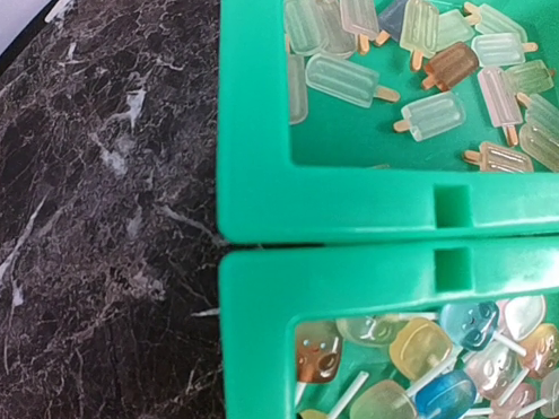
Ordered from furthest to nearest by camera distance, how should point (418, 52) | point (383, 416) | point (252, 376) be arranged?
point (418, 52) > point (383, 416) > point (252, 376)

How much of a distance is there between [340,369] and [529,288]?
0.252 feet

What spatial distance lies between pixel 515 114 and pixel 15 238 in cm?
23.4

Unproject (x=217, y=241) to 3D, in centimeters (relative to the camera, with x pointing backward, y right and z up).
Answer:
(-15.7, -2.5, -1.3)

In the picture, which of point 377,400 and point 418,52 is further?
point 418,52

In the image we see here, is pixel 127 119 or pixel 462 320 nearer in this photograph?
pixel 462 320

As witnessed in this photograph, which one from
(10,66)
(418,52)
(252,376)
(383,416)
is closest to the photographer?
(252,376)

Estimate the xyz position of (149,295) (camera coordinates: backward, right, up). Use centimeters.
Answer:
(-15.0, -5.3, -3.5)

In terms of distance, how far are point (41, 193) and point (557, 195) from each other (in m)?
0.191

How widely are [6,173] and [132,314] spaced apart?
0.097 metres

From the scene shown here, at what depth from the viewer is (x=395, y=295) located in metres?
0.064

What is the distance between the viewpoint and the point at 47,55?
17.3 centimetres

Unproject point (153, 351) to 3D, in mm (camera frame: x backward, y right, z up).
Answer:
(-145, -51, -58)

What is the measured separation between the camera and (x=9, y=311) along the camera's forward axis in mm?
144

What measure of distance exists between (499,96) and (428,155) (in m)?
0.049

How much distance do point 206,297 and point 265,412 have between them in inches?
3.64

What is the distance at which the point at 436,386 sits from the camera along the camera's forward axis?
130 mm

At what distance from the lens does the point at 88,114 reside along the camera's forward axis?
166 millimetres

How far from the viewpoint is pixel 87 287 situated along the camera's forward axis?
0.149 meters

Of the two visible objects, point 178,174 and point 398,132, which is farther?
point 178,174

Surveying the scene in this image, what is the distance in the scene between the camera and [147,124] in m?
0.166

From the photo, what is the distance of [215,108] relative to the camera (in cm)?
16.9

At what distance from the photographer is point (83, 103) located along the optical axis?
16.7cm
